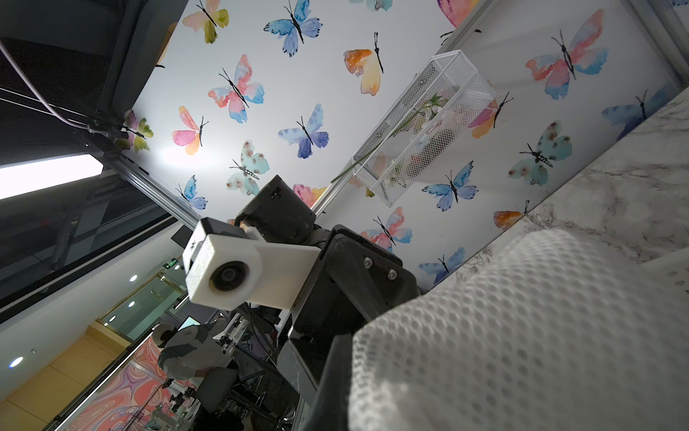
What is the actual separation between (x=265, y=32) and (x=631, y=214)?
2.646 ft

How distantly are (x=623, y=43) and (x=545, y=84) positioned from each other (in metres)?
0.138

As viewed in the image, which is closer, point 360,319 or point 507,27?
point 360,319

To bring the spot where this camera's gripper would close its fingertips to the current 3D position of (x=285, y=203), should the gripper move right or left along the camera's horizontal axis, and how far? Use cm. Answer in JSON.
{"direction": "left", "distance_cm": 5.7}

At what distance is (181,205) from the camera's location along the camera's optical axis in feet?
2.457

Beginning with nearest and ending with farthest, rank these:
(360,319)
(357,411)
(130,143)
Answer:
1. (357,411)
2. (360,319)
3. (130,143)

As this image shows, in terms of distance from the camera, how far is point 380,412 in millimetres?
62

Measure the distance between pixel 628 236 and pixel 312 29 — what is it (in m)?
0.712

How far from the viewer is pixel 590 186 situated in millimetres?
484

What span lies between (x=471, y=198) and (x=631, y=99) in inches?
14.19

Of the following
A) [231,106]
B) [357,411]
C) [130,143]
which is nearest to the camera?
[357,411]

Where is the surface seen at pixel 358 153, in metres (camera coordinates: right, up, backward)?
(0.029, 0.134, -0.577)

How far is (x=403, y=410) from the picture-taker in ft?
0.201

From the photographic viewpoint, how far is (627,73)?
0.502m

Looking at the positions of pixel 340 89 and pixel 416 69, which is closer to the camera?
pixel 416 69

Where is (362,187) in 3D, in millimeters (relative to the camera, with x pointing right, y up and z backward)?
(45, 70, -683)

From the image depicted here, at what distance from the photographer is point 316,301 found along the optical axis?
0.505 feet

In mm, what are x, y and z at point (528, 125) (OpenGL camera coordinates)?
(431, 196, -571)

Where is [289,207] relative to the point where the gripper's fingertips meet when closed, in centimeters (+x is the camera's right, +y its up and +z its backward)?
(-5.3, 5.7, -12.7)

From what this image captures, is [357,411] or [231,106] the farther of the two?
[231,106]

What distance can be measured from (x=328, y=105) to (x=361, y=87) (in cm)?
9.3

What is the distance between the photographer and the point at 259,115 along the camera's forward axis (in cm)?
64.8

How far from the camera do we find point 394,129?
1.715 ft

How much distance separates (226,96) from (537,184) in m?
0.834

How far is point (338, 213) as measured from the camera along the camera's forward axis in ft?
2.346

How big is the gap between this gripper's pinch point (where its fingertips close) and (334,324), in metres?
0.064

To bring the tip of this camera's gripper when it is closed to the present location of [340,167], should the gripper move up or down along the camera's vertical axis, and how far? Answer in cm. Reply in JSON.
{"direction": "up", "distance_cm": 16.9}
